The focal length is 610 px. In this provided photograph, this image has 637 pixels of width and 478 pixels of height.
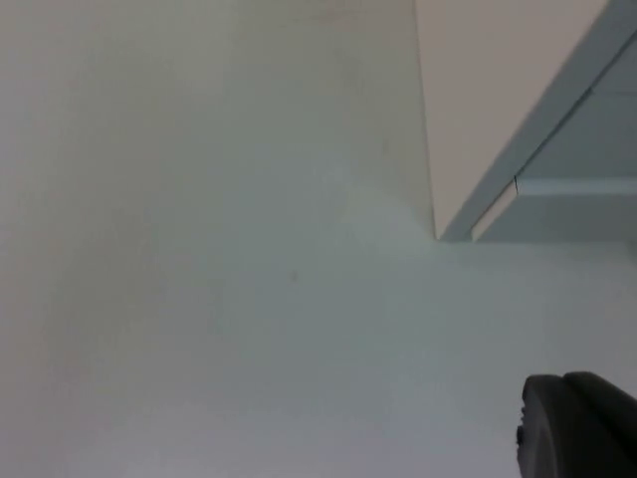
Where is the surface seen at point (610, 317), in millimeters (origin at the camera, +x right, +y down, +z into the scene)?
(179, 42, 383)

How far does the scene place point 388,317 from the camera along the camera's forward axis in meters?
0.378

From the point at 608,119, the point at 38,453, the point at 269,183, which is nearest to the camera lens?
the point at 608,119

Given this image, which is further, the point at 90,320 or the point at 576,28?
the point at 90,320

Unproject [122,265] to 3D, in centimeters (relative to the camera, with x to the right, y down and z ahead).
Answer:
(-12.4, 0.9, 38.1)

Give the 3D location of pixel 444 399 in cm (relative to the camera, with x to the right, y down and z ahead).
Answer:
(7.2, 8.9, 36.4)

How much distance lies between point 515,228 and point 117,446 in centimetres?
25.9

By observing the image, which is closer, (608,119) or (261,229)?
(608,119)

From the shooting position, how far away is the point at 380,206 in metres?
0.400

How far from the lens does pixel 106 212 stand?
391 millimetres

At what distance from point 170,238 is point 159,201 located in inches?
1.04

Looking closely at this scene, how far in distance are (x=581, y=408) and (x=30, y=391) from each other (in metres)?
0.337

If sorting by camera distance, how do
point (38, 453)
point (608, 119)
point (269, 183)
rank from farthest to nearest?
point (269, 183)
point (38, 453)
point (608, 119)

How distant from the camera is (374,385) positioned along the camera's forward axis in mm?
365

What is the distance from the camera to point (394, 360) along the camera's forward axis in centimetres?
37.0

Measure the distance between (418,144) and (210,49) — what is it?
0.160 meters

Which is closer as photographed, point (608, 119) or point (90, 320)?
point (608, 119)

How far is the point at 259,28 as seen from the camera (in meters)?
0.436

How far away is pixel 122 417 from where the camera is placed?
354 millimetres

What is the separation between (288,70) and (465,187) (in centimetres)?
17.2

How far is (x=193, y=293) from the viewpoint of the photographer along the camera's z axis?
37.8cm

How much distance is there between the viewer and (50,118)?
1.341 ft

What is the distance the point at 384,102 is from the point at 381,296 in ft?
0.451
